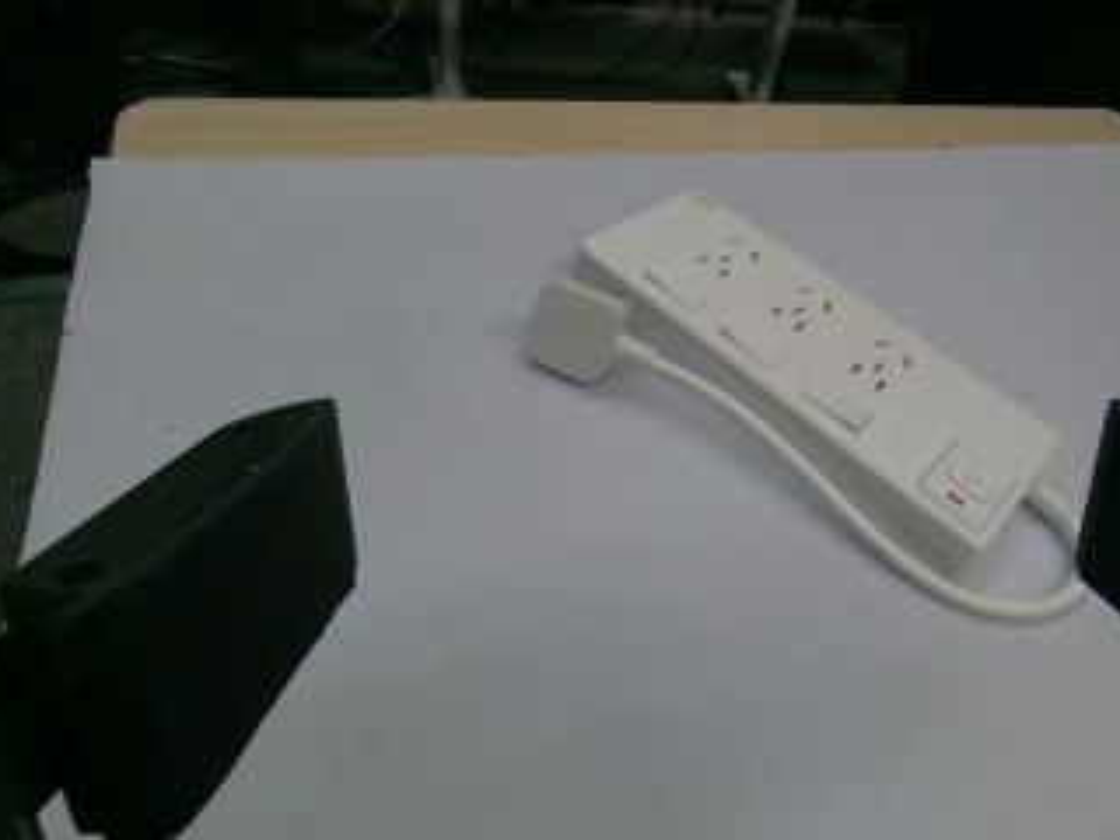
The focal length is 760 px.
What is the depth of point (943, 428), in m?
0.310
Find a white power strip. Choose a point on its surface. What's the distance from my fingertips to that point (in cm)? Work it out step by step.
Where the fingertips would meet: pixel (732, 434), depth ~ 11.2 cm
White power strip: pixel (925, 446), depth ~ 30.1 cm
Forward = object depth - fingertip depth = 30.1 - 11.2 = 18.9 cm
Right of the fingertips ~ 9.3 cm
Down from the fingertips ~ 0.8 cm
Distance = sqrt(forward**2 + right**2 + down**2) = sqrt(18.9**2 + 9.3**2 + 0.8**2) = 21.1 cm
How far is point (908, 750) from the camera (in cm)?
24.5
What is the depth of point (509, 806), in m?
0.213
